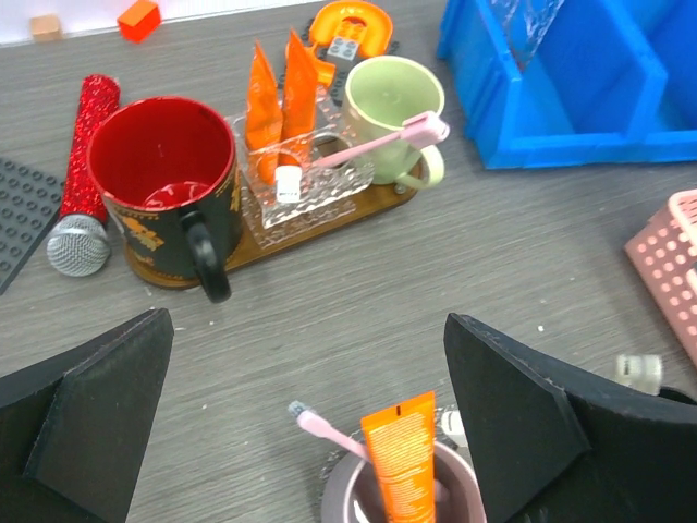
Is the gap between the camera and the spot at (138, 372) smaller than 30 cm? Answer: yes
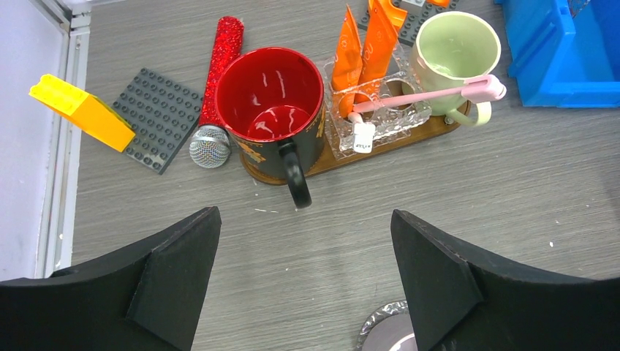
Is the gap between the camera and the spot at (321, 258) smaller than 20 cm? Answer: no
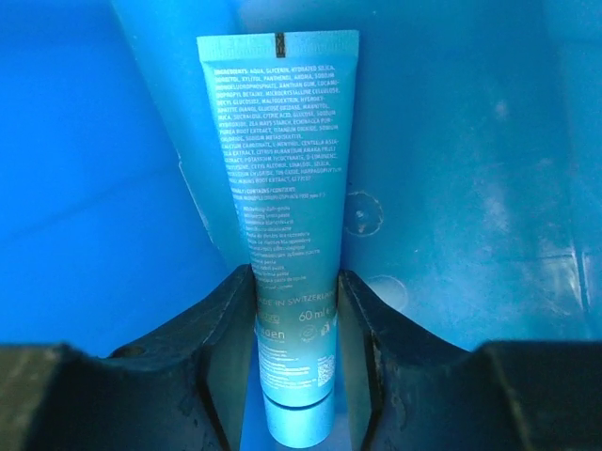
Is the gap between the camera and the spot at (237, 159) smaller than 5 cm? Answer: no
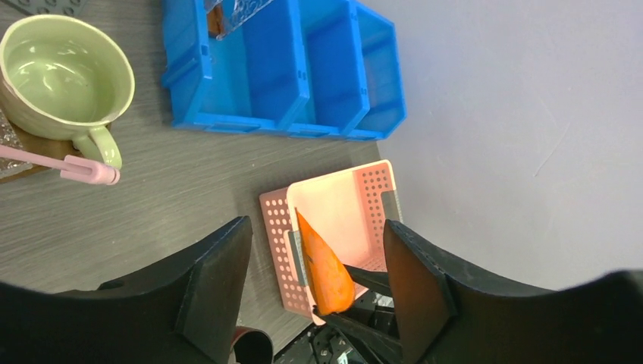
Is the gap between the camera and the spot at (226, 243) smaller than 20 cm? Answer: yes
